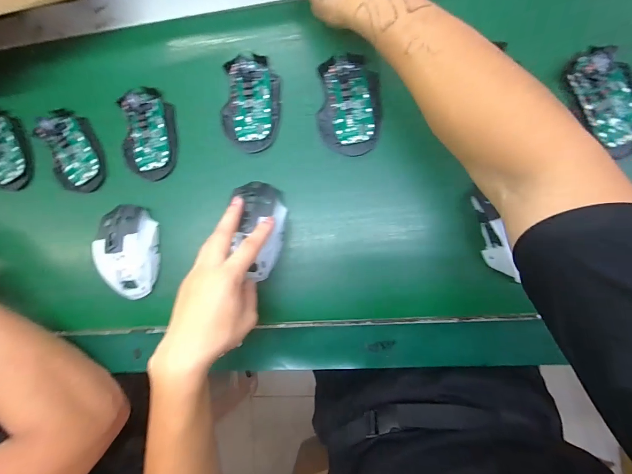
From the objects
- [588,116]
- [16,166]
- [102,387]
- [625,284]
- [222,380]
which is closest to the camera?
[625,284]

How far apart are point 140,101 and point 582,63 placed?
0.502 metres

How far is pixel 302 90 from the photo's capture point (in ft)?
1.263

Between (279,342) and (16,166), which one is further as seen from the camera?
(16,166)

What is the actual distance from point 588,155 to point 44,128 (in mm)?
566

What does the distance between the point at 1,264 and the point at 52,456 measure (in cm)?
28.7

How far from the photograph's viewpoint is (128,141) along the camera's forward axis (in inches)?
15.99

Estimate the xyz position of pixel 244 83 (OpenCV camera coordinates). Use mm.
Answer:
(-88, -188, 384)

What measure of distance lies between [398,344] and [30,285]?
49.6 centimetres

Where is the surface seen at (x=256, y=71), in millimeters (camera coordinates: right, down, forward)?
(-72, -200, 381)

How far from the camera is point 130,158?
41.0cm

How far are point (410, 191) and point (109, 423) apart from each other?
1.456 feet

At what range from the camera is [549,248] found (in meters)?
0.187

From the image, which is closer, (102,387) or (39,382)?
(39,382)

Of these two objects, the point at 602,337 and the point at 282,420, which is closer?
the point at 602,337

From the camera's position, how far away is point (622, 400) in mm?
160

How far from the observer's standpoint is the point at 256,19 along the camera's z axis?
0.406 metres

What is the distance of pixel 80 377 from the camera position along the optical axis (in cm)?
35.9

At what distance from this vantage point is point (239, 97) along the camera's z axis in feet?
1.268

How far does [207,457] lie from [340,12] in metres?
0.440

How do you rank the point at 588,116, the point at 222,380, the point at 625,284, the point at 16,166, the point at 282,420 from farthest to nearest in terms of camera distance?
the point at 282,420
the point at 222,380
the point at 16,166
the point at 588,116
the point at 625,284

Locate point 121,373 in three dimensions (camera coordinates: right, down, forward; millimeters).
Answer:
(-250, 175, 404)

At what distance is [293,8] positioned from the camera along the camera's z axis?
39.7 cm
